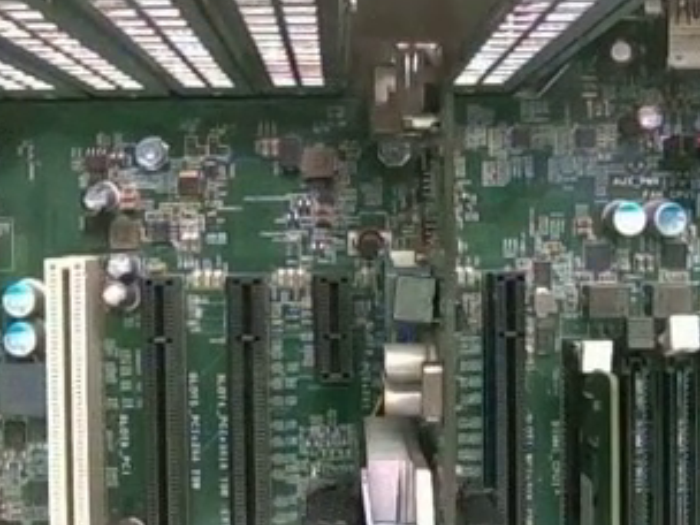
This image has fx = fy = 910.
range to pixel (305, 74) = 19.2cm.
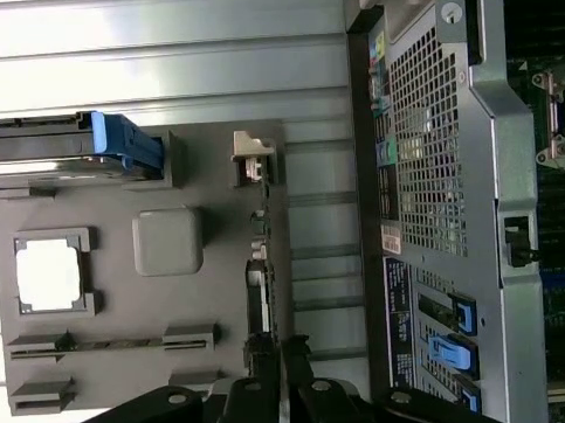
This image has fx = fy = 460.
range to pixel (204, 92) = 34.2cm.
